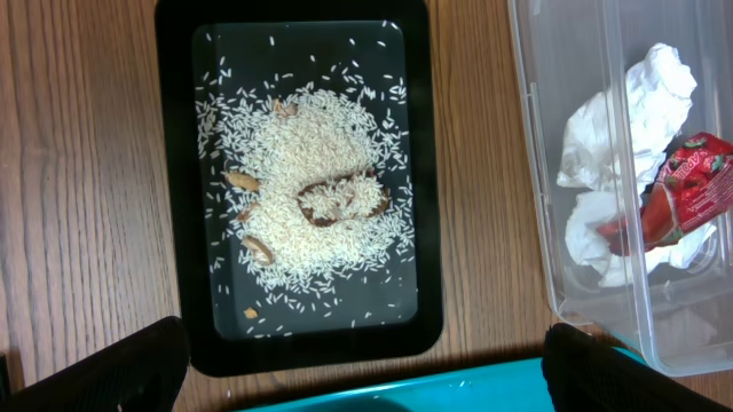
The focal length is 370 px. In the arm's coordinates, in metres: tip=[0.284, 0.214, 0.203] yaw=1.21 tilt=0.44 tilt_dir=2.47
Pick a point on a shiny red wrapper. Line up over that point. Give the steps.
Shiny red wrapper: at (691, 198)
Where the gripper would land: (329, 240)
Error right in the image ≈ 0.292 m
Error up in the image ≈ 0.036 m
Image right, in the arm's axes = (cos(yaw), sin(yaw)) = (cos(1.21), sin(1.21)) = (0.353, 0.936)
Image up, in the arm's axes = (-sin(yaw), cos(yaw)) = (-0.936, 0.353)
Move = error right × image right + error up × image up = 0.292 × (0.353, 0.936) + 0.036 × (-0.936, 0.353) = (0.069, 0.286) m
Goal = tip + move = (0.284, 0.214) + (0.069, 0.286) = (0.353, 0.500) m
Length of the move = √(0.069² + 0.286²) = 0.294 m
Already lined up (within 0.02 m)? 0.294 ≥ 0.02, so no
